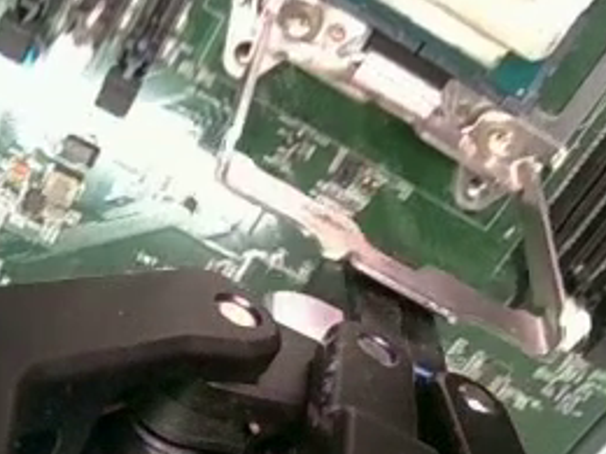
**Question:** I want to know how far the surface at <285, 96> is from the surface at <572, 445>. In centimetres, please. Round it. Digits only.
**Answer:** 12

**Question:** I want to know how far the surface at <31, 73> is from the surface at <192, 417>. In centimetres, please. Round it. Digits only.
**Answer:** 10

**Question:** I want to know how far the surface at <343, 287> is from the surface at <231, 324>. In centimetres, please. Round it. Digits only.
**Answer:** 4

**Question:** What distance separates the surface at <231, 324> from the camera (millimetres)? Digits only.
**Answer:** 117

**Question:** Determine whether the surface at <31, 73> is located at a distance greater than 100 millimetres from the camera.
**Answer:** yes

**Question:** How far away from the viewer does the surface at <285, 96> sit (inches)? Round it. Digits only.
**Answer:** 8

